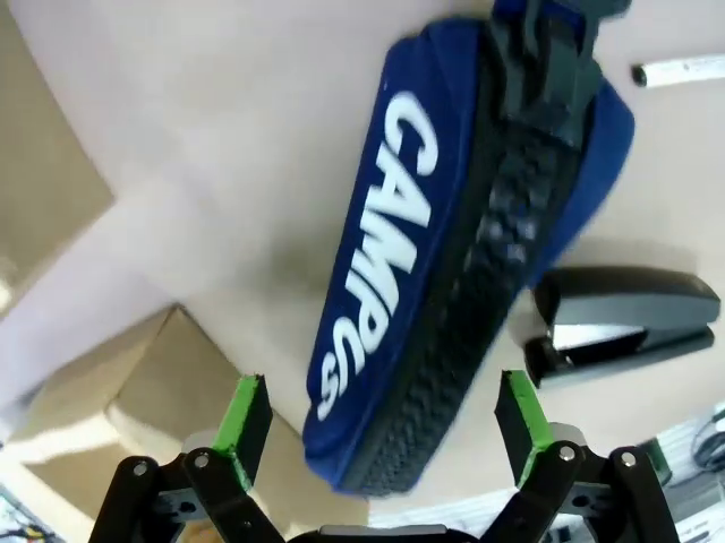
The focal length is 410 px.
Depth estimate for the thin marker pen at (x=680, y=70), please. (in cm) 12.9
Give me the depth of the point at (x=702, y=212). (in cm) 16.7
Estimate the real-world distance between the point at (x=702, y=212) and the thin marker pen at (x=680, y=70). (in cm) 8.1
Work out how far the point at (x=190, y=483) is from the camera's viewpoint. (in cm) 8.8
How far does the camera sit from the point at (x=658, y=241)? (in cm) 17.9
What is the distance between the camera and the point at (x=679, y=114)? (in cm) 14.4
